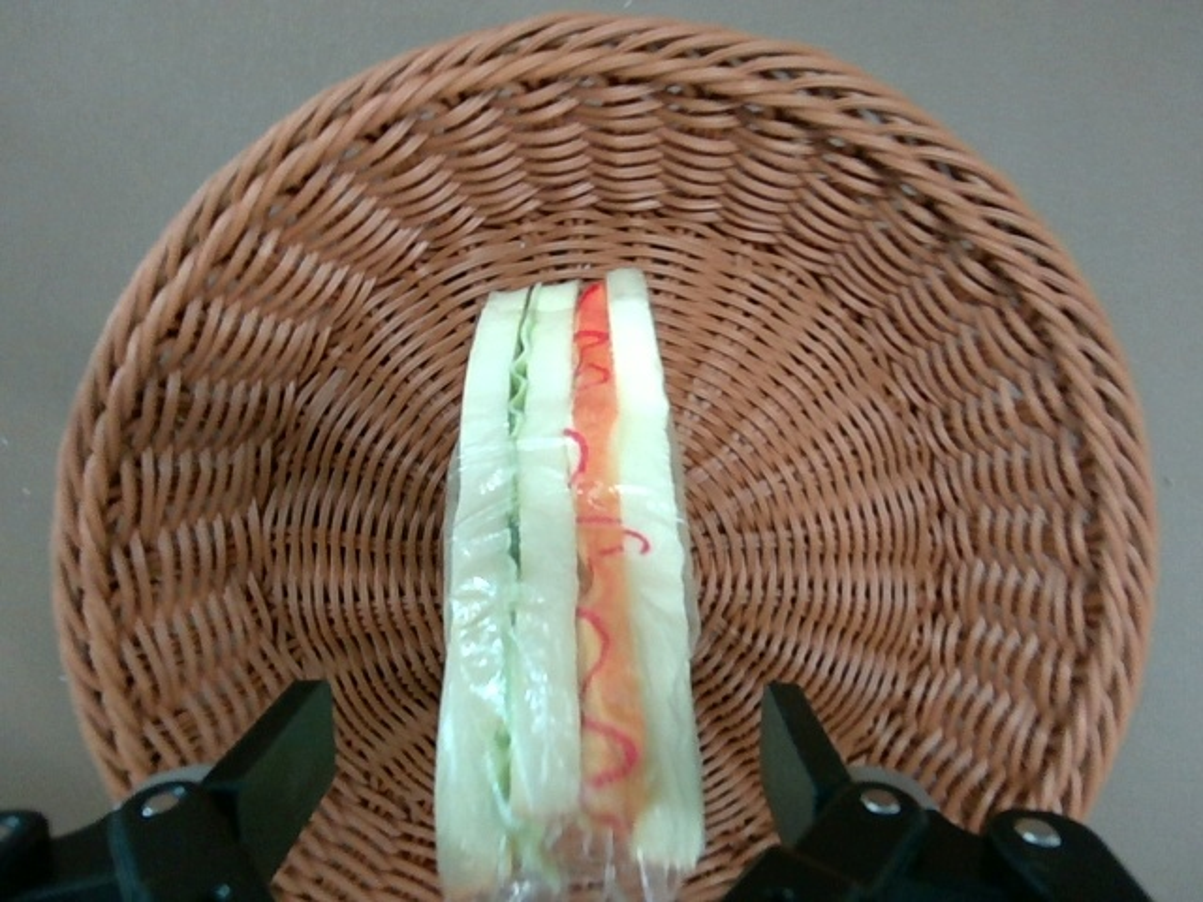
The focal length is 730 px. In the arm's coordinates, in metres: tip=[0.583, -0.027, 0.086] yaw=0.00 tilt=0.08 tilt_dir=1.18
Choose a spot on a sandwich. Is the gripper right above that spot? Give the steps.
Sandwich: pixel (570, 600)
Where the gripper would land: (552, 694)
Offset right in the picture: about 0.005 m
Offset up in the picture: about 0.026 m
Picture right, in the arm's axes = (cos(yaw), sin(yaw)) = (cos(0.00), sin(0.00)) = (1.000, 0.000)
Picture up, in the arm's axes = (-sin(yaw), cos(yaw)) = (0.000, 1.000)
Move = offset right * picture right + offset up * picture up = 0.005 * (1.000, 0.000) + 0.026 * (0.000, 1.000) = (0.005, 0.026) m
Target = tip + move = (0.583, -0.027) + (0.005, 0.026) = (0.588, -0.001) m
Length of the move = sqrt(0.005^2 + 0.026^2) = 0.026 m
Lined up (within 0.02 m)? 0.026 >= 0.02, so no
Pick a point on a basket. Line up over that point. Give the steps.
Basket: pixel (901, 339)
Where the gripper would land: (552, 694)
Offset right in the picture: about 0.106 m
Offset up in the picture: about 0.082 m
Picture right, in the arm's axes = (cos(yaw), sin(yaw)) = (cos(0.00), sin(0.00)) = (1.000, 0.000)
Picture up, in the arm's axes = (-sin(yaw), cos(yaw)) = (0.000, 1.000)
Move = offset right * picture right + offset up * picture up = 0.106 * (1.000, 0.000) + 0.082 * (0.000, 1.000) = (0.106, 0.082) m
Target = tip + move = (0.583, -0.027) + (0.106, 0.082) = (0.689, 0.055) m
Length of the move = sqrt(0.106^2 + 0.082^2) = 0.134 m
Lined up before moving (within 0.02 m)? 0.134 >= 0.02, so no
